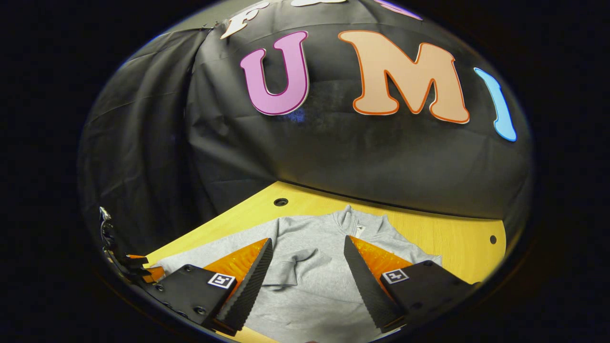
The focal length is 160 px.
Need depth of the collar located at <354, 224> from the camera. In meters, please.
about 0.402 m
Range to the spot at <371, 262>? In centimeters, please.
about 8.8 cm
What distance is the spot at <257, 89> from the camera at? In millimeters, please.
about 448 mm
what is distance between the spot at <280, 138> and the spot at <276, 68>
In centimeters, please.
about 28.9 cm
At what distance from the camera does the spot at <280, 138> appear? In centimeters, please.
about 53.4 cm
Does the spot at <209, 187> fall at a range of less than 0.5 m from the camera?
no
